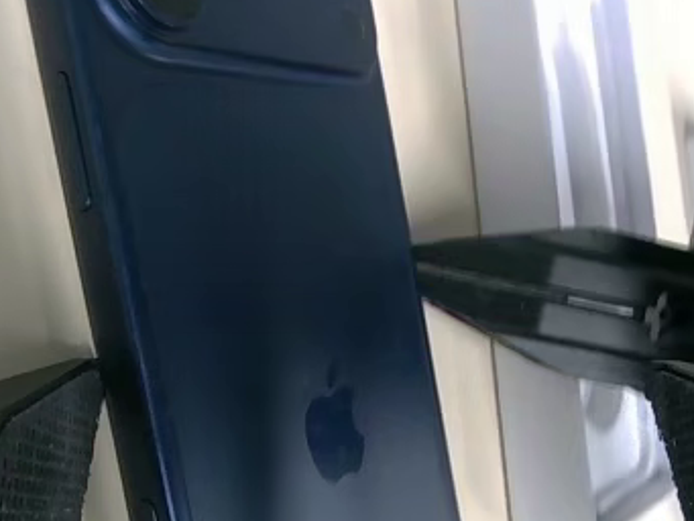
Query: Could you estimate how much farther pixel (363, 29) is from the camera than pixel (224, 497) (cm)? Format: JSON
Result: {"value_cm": 4.6}
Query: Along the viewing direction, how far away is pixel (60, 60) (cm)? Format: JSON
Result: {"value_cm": 9.4}
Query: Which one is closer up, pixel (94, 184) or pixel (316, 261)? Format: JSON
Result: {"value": "pixel (94, 184)"}
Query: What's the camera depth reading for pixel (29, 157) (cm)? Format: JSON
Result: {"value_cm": 9.6}
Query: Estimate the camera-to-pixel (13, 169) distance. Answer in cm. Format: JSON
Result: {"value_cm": 9.4}
